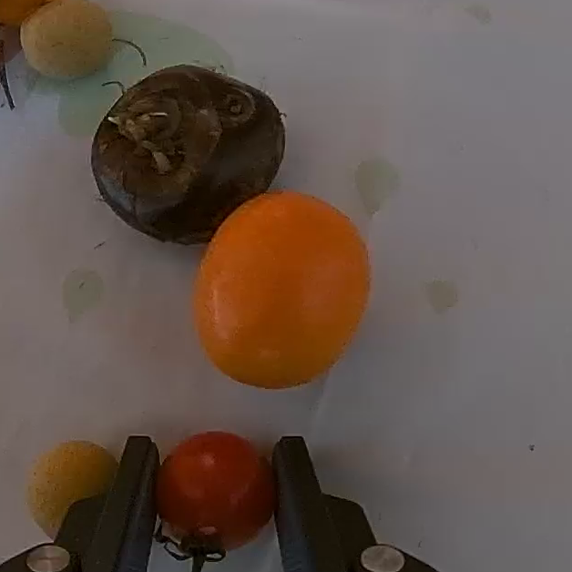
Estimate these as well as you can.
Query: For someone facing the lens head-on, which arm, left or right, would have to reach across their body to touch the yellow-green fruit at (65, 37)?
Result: left
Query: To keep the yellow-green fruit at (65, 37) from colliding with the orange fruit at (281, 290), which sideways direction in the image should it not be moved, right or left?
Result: right
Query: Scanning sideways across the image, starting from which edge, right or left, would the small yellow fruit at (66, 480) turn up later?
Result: right
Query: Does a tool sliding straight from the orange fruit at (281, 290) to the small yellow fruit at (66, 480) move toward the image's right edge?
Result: no
